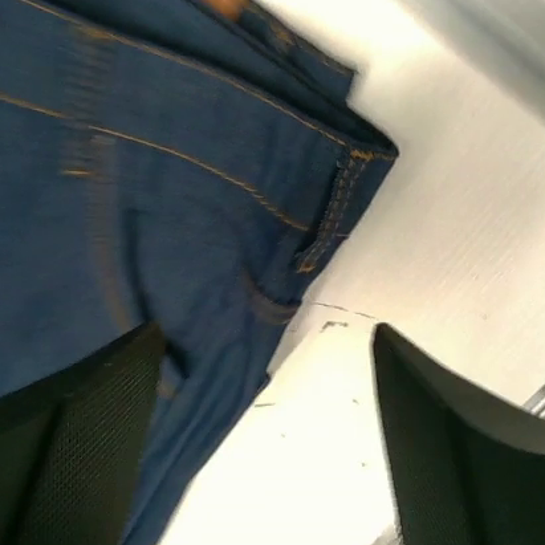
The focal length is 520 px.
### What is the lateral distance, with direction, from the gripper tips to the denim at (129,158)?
Left: 7.0 centimeters

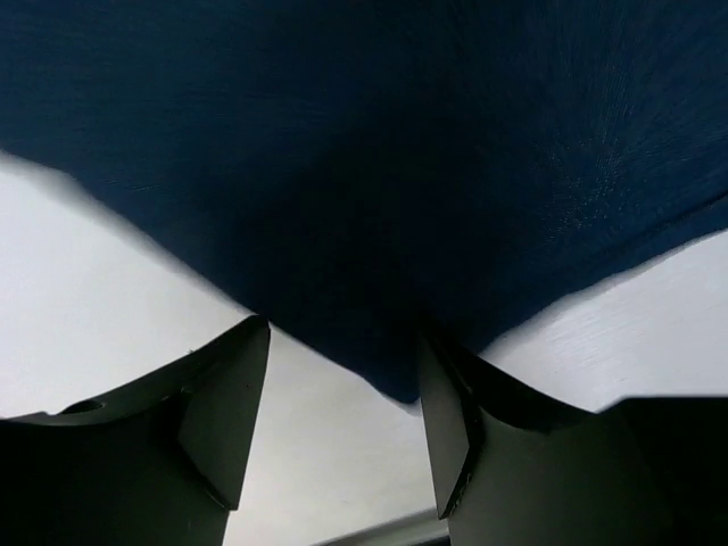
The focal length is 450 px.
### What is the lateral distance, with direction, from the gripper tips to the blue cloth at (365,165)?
Right: 0.8 centimeters

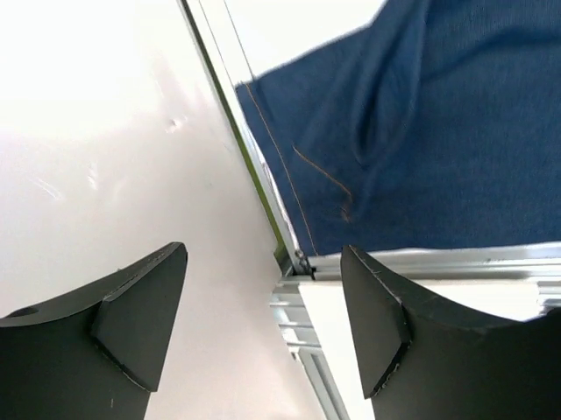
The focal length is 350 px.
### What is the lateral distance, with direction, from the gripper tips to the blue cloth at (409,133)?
Right: 9.4 centimeters

